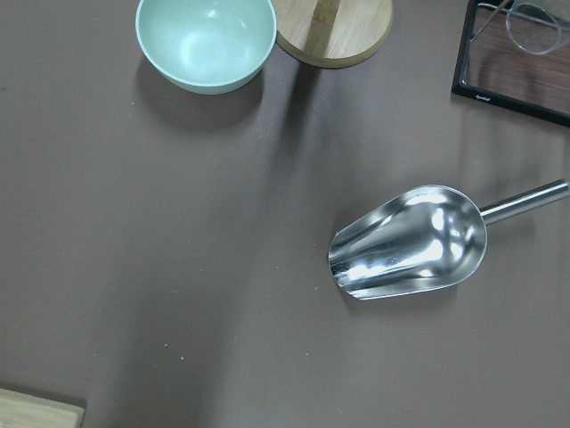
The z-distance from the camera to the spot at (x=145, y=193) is 41.5 cm.
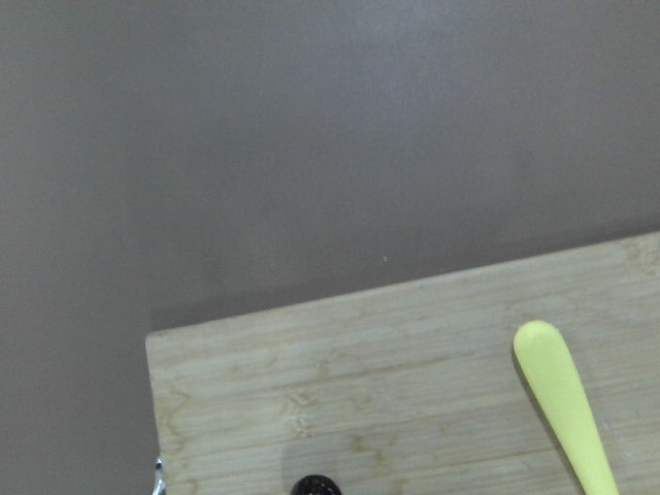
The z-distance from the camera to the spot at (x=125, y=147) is 27.6 cm.
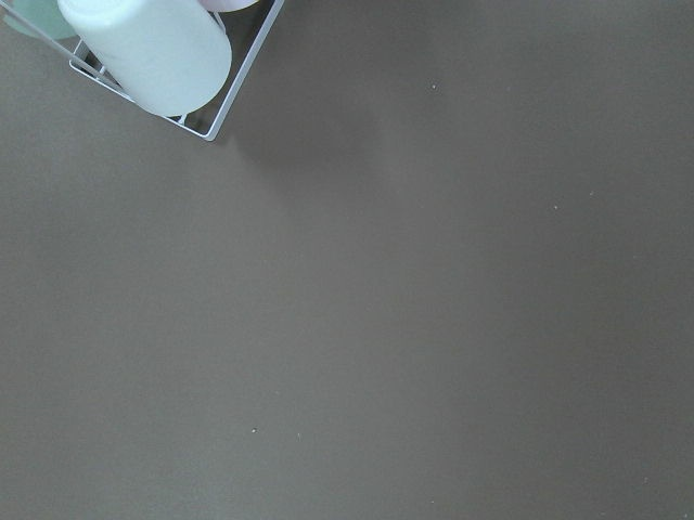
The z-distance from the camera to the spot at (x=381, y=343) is 41.9 cm.
